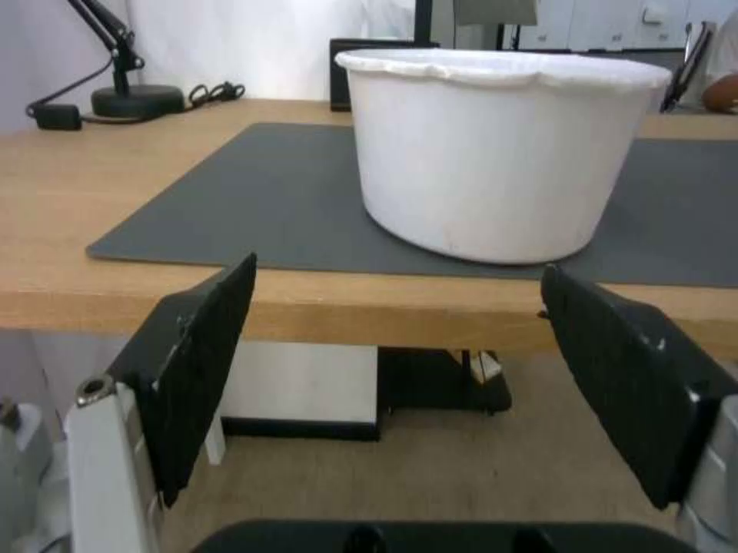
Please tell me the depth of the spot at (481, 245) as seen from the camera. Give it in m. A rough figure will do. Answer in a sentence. From the viewpoint of this photo, the spot at (481, 245) is 0.24 meters away.
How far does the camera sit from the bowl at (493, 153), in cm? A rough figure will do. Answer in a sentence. The bowl at (493, 153) has a depth from the camera of 21 centimeters.
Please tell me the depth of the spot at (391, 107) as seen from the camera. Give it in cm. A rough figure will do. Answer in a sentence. The spot at (391, 107) sits 23 centimeters from the camera.
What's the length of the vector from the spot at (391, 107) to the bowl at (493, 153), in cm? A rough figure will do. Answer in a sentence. The spot at (391, 107) and the bowl at (493, 153) are 6 centimeters apart.
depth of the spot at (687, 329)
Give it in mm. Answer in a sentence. The camera is separated from the spot at (687, 329) by 216 millimeters.
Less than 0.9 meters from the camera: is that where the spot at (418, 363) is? nope
